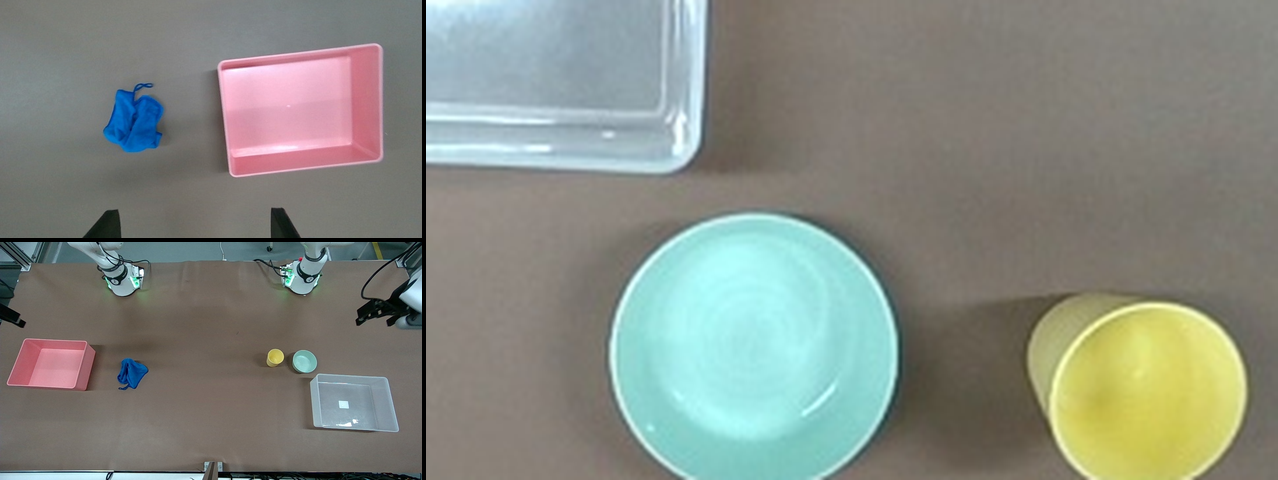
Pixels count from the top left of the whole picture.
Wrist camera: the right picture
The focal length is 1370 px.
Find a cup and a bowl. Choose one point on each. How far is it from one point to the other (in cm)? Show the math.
Cup: at (1138, 396), depth ≈ 57.8 cm
Bowl: at (751, 351), depth ≈ 61.2 cm
Offset across the image ≈ 16.4 cm
Depth offset = 61.2 - 57.8 = 3.4 cm
Straight-line distance = sqrt(offset across the image^2 + depth offset^2) = sqrt(16.4^2 + 3.4^2) = 16.7 cm
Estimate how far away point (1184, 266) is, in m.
0.607
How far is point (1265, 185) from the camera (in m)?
0.600
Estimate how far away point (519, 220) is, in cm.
60.1
